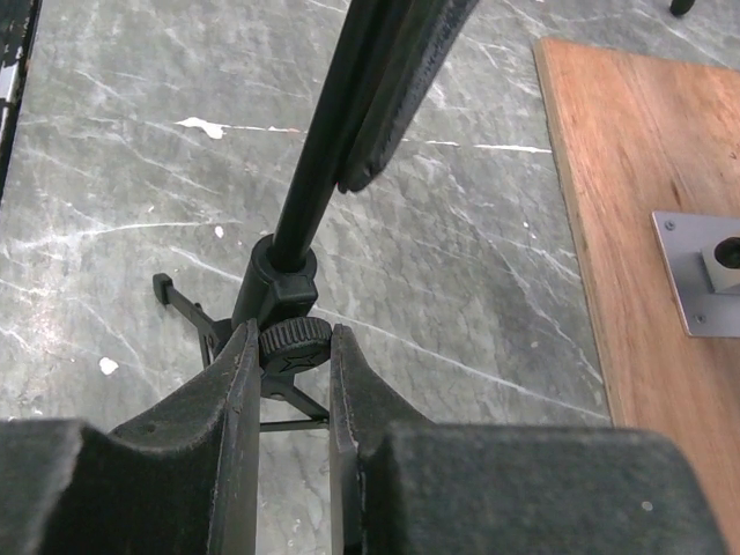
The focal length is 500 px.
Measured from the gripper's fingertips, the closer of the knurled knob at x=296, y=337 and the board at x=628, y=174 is the knurled knob.
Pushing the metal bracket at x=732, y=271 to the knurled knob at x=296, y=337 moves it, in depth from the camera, closer
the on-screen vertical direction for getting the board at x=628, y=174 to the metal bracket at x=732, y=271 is down
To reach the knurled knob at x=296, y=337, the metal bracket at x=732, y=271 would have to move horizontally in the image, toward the left.
